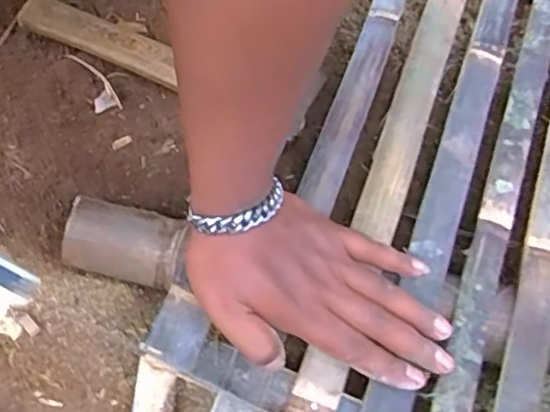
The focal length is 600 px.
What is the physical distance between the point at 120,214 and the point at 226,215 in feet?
0.34

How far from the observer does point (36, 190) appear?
0.48m

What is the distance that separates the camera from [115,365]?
17.53 inches

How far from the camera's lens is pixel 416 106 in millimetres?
490

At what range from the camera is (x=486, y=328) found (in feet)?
1.43

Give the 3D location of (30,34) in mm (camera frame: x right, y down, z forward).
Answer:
(-227, -159, 512)

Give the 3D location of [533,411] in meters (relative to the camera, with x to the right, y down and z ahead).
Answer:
(0.157, 0.128, 0.419)

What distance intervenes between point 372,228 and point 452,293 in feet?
0.22

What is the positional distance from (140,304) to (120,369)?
5.0 centimetres

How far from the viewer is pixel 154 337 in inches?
15.53

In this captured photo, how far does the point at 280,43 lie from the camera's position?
27.4cm

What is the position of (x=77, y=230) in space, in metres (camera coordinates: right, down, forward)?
(-0.146, 0.017, 0.421)

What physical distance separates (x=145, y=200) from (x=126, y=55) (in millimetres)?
131

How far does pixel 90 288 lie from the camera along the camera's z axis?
46.0 cm

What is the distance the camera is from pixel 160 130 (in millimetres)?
512

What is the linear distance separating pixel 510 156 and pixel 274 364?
24.6 centimetres

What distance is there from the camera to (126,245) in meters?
0.42

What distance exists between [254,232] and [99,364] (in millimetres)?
170
